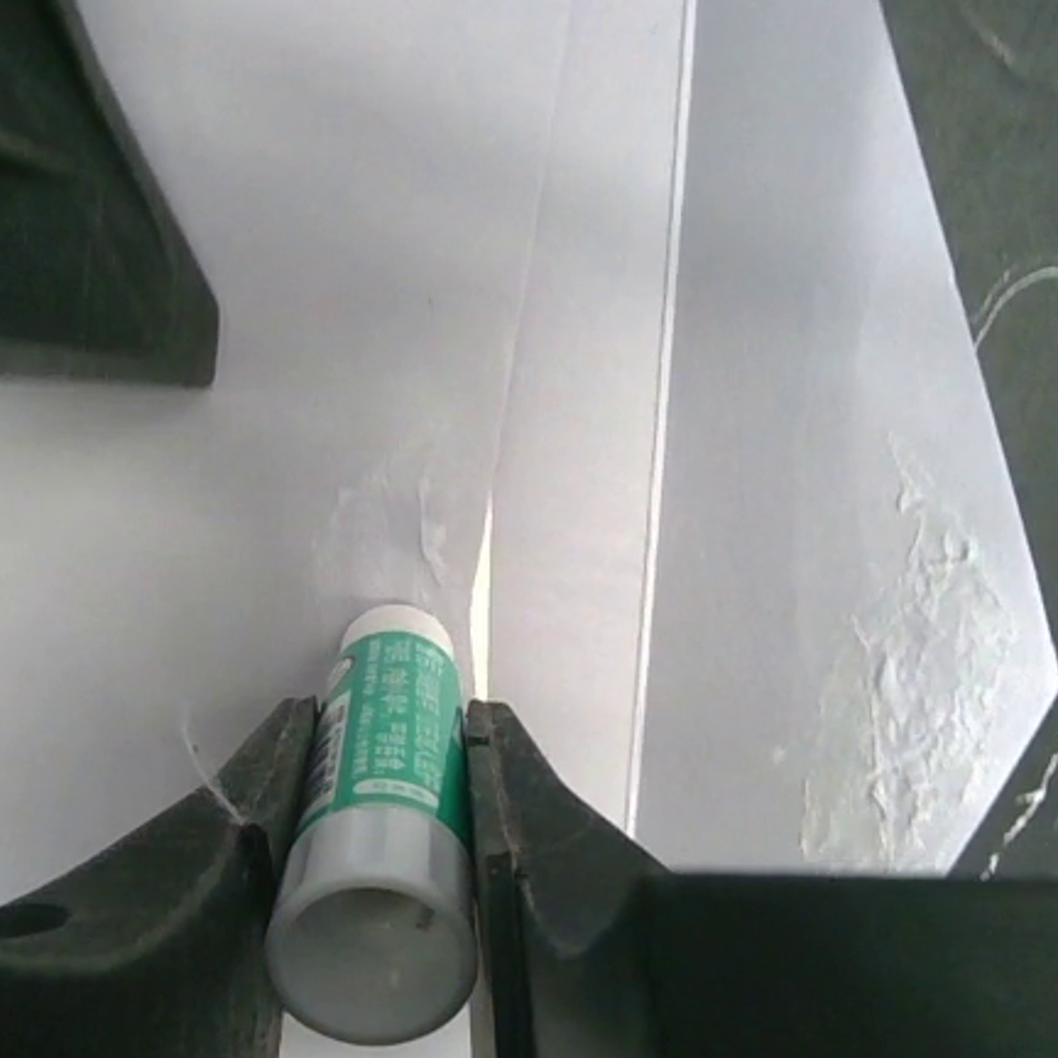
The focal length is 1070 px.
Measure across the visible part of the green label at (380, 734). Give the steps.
Real span: about 1.7 cm
Opposite edges: (319, 731), (460, 738)
Apparent span = sqrt((460 - 319)^2 + (738 - 731)^2) = 141 px
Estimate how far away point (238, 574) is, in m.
0.163
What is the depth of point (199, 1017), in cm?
7.3
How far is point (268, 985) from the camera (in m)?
0.101
